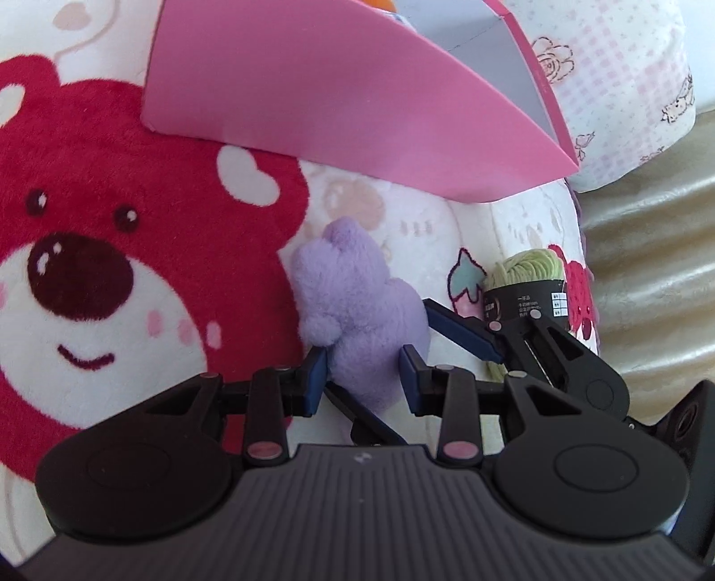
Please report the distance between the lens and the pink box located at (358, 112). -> 14.8 cm
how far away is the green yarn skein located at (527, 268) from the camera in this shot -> 23.7 cm
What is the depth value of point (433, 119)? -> 15.6 cm
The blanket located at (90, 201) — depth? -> 11.3 cm
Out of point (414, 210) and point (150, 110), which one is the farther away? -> point (414, 210)
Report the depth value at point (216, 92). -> 11.9 cm
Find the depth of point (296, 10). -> 8.3 cm
